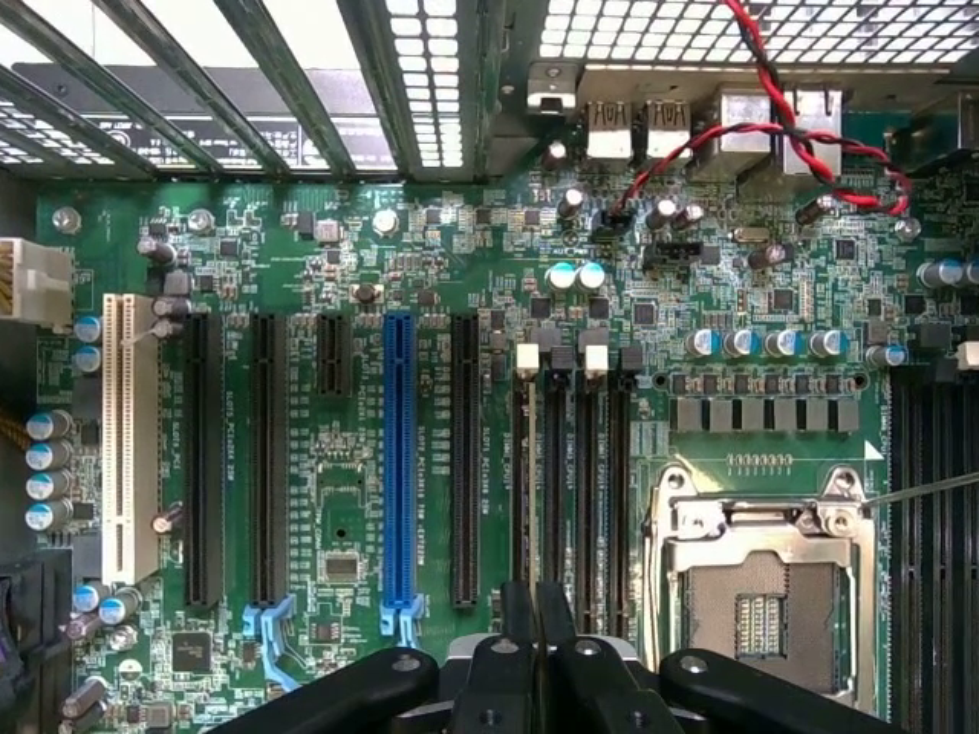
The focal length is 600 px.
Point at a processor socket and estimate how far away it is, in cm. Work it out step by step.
Location: (762, 581)
Edge pixels: (649, 587), (875, 589)
Span in pixels = sqrt((875 - 649)**2 + (589 - 587)**2) = 226 px
Real span ~ 7.6 cm
Distance from the camera = focal length * real span / span in pixels = 600 * 7.6 / 226 = 20.2 cm
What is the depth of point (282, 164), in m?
0.181
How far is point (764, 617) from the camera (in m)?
0.195
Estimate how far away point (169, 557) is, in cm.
19.0
